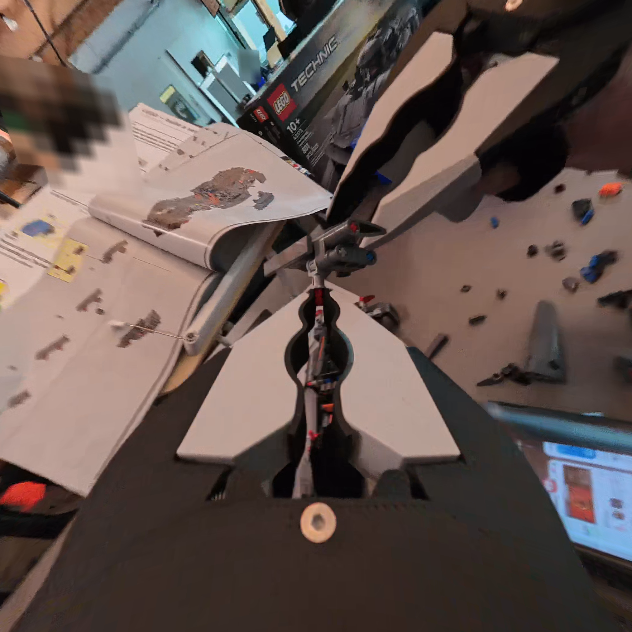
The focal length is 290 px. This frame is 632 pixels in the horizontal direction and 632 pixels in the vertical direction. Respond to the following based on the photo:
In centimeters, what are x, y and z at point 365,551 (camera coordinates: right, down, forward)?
(0.8, 3.7, 4.5)

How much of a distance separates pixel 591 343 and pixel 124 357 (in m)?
0.444

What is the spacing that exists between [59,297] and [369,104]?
59.9 cm

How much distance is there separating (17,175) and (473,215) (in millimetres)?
6482

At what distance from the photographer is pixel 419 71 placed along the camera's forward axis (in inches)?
5.80

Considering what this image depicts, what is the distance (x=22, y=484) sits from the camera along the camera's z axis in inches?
81.61

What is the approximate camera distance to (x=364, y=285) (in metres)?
0.464

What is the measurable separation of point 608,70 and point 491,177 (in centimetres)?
4.7

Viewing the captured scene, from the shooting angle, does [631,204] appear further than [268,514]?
Yes

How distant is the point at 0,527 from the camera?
0.666 m

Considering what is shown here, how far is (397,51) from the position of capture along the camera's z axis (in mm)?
563

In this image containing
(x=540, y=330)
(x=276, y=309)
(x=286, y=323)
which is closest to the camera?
(x=286, y=323)

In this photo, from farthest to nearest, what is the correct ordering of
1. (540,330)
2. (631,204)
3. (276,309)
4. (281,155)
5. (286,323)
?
(276,309) > (281,155) > (631,204) > (540,330) > (286,323)

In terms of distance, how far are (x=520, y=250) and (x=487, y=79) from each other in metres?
0.259

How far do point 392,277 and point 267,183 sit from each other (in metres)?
0.228

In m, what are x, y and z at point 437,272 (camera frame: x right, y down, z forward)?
(0.164, -0.058, 0.385)

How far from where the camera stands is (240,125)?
512mm

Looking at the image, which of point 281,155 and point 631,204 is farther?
point 281,155

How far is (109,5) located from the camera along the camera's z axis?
4978mm

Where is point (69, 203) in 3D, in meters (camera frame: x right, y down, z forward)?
(-0.324, -0.148, 0.389)

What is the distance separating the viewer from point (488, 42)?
140 mm

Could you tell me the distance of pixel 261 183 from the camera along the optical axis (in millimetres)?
418

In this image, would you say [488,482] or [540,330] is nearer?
[488,482]
